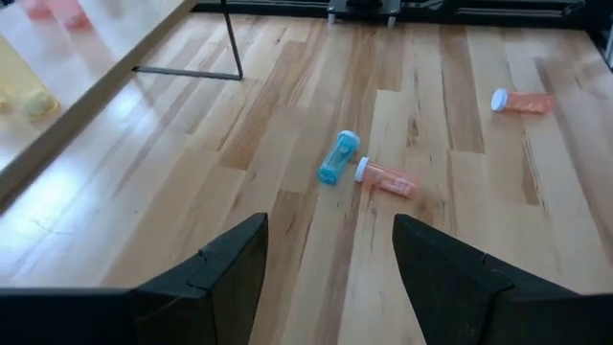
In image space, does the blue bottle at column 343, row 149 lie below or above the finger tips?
above

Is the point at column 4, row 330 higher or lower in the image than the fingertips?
lower

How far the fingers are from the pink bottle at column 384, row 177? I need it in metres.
0.223

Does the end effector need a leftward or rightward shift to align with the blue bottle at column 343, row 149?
right

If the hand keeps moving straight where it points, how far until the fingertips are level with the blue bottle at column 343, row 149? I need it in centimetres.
24.3

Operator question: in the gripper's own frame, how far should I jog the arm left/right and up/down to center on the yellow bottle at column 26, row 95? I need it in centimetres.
left 19.5 and up 3.6

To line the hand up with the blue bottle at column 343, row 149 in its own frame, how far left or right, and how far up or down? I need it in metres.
right 0.028 and down 0.038

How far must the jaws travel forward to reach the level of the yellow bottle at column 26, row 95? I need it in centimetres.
10.9

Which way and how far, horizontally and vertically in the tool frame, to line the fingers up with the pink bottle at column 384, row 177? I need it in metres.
right 0.068 and down 0.057

